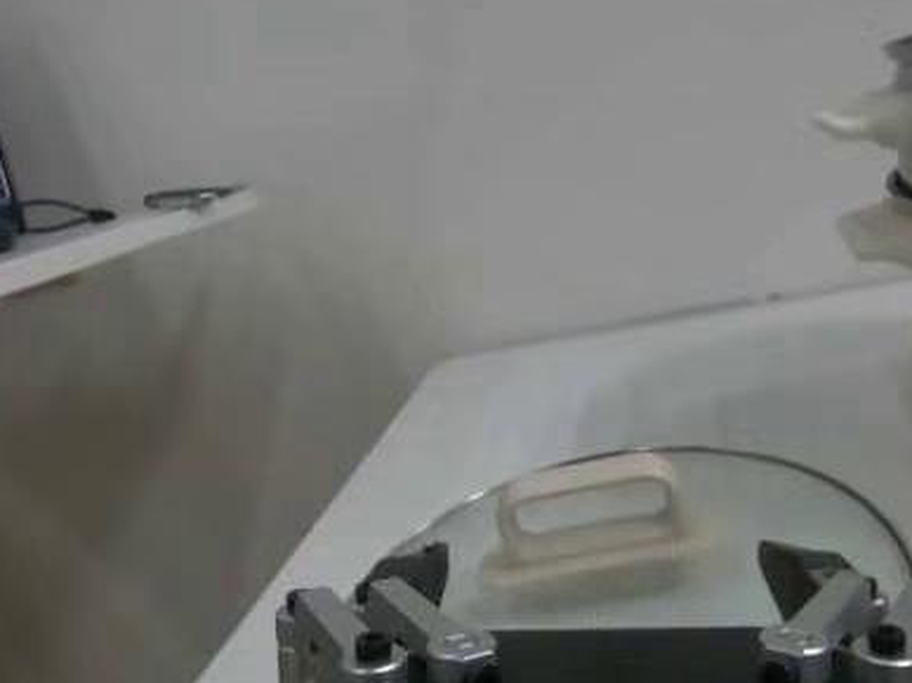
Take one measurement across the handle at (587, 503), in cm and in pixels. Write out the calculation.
Physical size ≈ 4.3 cm
Endpoints: (581, 464), (596, 552)
Size in the image = √((596 − 581)² + (552 − 464)²) = 89 px
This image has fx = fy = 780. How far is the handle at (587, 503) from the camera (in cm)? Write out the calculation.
Distance = focal length × physical size / size in the image = 780 × 4.3 / 89 = 37.7 cm
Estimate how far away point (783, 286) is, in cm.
74.4
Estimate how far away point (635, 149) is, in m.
0.715
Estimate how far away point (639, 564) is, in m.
0.356
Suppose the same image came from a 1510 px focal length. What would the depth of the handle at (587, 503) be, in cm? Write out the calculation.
Distance = focal length × physical size / size in the image = 1510 × 4.3 / 89 = 73.0 cm
